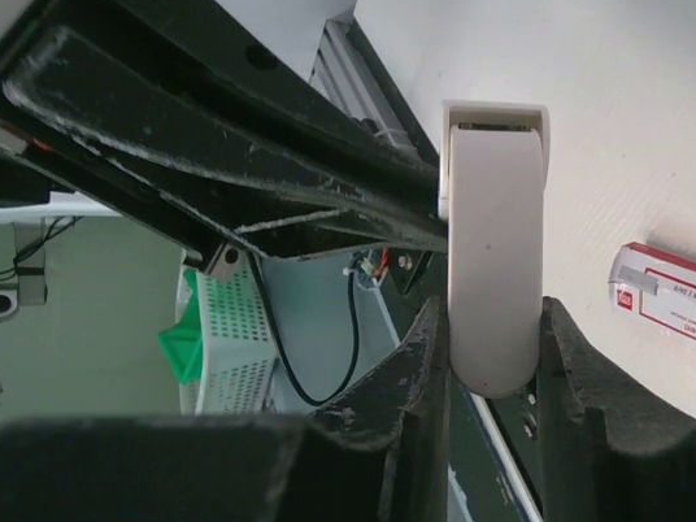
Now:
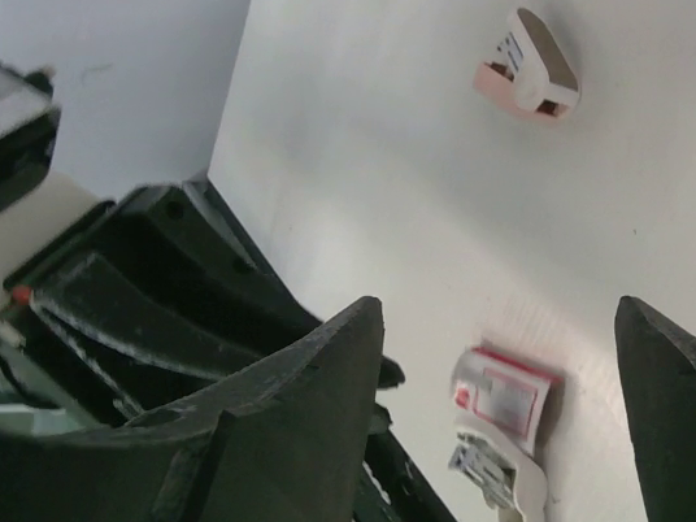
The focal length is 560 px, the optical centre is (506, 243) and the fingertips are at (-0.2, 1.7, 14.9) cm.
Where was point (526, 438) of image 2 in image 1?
out of view
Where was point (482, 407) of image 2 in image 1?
[649, 310]
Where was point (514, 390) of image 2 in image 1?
[686, 294]
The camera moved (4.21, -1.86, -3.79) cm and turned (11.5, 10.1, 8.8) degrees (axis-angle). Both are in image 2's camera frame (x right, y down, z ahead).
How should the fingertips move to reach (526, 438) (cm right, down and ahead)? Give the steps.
Same point in image 1: out of view, so can't triangulate
Depth ≈ 29.7 cm
Right of the camera = (x − centre x) × depth / focal length = (526 − 506) × 29.7 / 560 = 1.1 cm
Down from the camera = (y − centre y) × depth / focal length = (438 − 243) × 29.7 / 560 = 10.3 cm
Offset = (right, down, depth) − fingertips = (1.1, 10.3, 29.7) − (-0.2, 1.7, 14.9) = (1.3, 8.6, 14.8) cm
Is that point where the fingertips would close? no
